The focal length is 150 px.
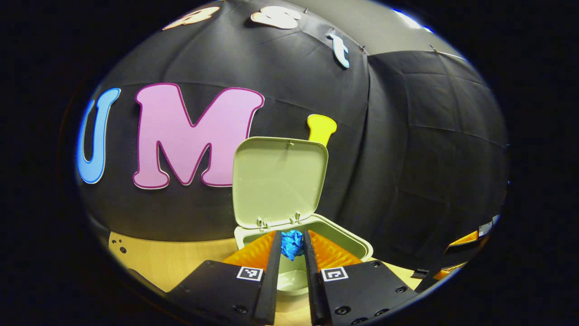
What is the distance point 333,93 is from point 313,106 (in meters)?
0.136

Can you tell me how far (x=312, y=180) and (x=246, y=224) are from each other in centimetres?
16.4

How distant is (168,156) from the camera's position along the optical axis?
0.259 meters

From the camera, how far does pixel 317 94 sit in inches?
17.74

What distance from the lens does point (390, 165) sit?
649mm

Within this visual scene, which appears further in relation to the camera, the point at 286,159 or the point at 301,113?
the point at 301,113

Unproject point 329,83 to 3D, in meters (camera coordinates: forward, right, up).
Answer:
(0.463, 0.152, 0.372)

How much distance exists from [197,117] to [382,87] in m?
0.973

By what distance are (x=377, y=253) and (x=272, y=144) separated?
2.955 ft

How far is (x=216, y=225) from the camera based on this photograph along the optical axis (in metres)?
0.395

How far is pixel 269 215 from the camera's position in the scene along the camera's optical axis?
265mm

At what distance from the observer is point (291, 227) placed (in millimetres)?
283

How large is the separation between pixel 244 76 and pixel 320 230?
1.554 feet

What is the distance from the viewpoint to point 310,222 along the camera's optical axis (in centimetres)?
29.9

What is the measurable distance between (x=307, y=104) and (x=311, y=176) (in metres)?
0.300

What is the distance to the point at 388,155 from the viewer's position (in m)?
0.655

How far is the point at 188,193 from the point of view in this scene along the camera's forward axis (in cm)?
31.8

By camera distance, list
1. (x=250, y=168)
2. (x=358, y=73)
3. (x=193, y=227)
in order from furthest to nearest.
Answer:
(x=358, y=73) → (x=193, y=227) → (x=250, y=168)

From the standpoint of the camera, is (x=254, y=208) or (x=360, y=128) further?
(x=360, y=128)

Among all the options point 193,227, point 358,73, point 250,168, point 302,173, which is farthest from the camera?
point 358,73

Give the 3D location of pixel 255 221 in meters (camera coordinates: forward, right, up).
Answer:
(0.254, -0.067, -0.118)

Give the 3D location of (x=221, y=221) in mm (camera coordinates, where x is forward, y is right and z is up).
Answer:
(400, -221, -200)

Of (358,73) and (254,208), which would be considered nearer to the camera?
(254,208)
